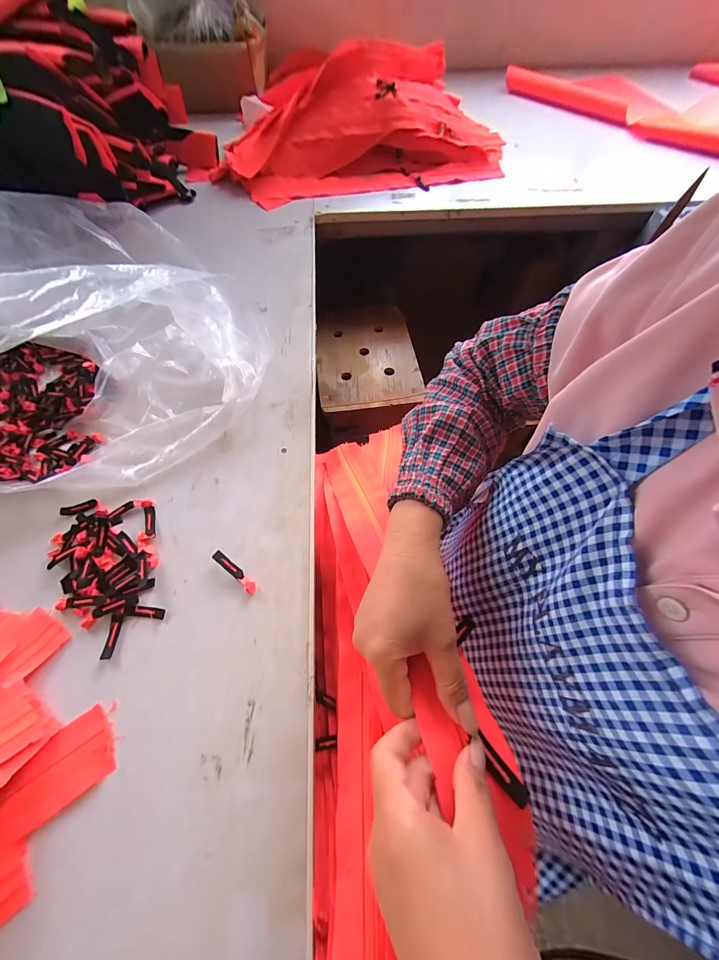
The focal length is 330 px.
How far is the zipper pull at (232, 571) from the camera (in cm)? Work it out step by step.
Edges: (215, 552), (255, 591)
Real span ≈ 6.8 cm
Span in pixels = √((255 - 215)² + (591 - 552)²) = 56 px
Depth = focal length · real span / span in pixels = 330 · 6.8 / 56 = 40.1 cm
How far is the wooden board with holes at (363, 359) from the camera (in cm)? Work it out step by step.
Edges: (370, 305), (370, 408)
Real span ≈ 25.3 cm
Span in pixels = 408 - 305 = 103 px
Depth = focal length · real span / span in pixels = 330 · 25.3 / 103 = 81.1 cm
